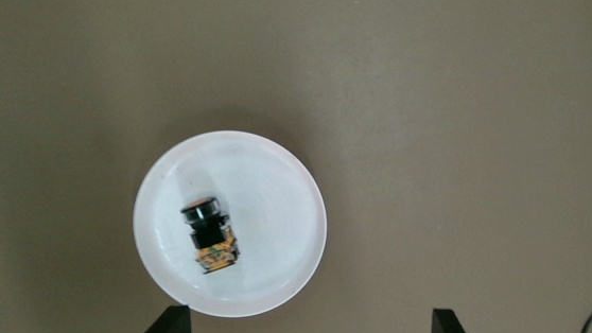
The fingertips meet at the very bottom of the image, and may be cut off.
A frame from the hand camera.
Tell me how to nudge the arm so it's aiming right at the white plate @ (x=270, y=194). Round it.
Move the gripper 2 in left and 0 in up.
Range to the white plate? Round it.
I'd estimate 16 in.
